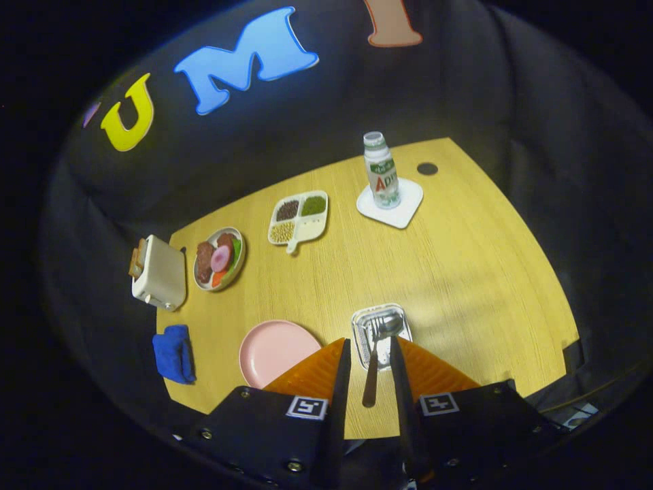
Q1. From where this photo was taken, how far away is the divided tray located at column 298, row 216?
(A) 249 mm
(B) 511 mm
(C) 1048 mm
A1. B

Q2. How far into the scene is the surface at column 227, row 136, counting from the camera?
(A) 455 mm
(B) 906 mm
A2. A

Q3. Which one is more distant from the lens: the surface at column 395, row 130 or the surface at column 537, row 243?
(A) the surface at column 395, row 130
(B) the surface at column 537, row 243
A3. A

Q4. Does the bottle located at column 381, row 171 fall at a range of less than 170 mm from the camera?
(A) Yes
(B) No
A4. B

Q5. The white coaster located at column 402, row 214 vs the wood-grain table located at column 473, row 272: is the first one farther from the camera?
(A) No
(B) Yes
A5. B

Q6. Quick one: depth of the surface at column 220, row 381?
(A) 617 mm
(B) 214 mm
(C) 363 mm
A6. C

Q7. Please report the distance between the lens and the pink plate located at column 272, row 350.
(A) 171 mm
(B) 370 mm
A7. B

